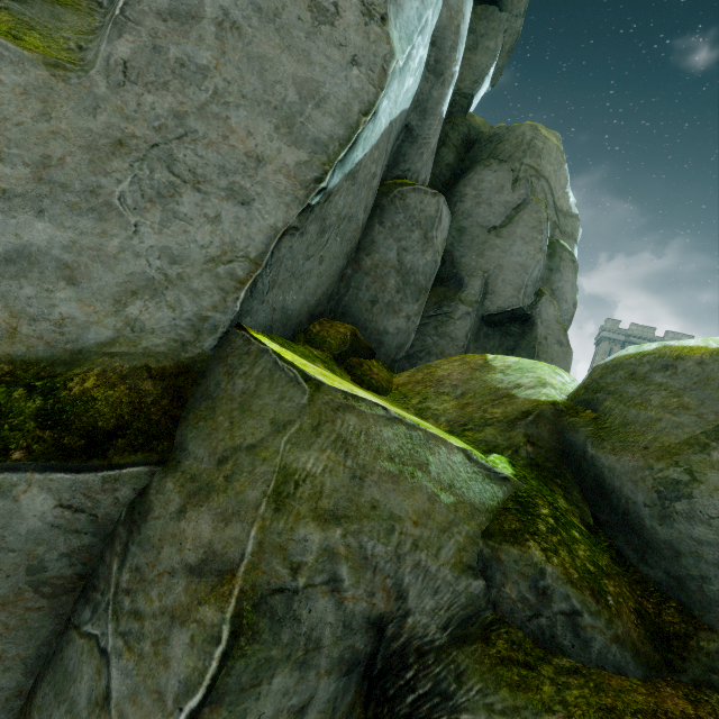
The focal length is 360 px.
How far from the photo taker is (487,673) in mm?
2127

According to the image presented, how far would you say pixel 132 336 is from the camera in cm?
330

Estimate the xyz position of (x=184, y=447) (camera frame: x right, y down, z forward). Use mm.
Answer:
(-1319, 666, 2715)

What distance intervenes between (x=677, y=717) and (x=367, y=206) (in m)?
5.78

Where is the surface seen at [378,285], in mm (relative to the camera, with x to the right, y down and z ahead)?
(329, -1306, 6383)

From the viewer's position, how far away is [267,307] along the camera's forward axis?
13.7 ft

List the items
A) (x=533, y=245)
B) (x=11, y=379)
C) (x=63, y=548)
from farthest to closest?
1. (x=533, y=245)
2. (x=11, y=379)
3. (x=63, y=548)

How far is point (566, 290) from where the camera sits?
28.9 ft

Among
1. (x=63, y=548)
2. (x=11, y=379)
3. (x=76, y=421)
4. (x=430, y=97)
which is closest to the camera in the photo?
(x=63, y=548)

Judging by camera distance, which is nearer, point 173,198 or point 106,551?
point 106,551

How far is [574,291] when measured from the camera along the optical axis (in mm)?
8938

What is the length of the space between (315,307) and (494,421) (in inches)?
117

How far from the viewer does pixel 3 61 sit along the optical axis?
3131mm

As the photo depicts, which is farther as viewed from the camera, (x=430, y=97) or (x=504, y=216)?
(x=504, y=216)

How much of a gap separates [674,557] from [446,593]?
1.73m

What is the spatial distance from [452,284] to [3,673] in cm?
879

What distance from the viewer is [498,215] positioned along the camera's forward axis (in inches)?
354

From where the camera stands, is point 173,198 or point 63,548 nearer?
point 63,548

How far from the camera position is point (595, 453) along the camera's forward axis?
3.35m

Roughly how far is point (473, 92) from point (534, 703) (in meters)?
12.8

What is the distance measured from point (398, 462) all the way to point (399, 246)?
4.76 meters

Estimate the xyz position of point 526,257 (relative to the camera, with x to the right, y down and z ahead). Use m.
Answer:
(3.87, -2.36, 8.34)

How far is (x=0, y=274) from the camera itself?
121 inches
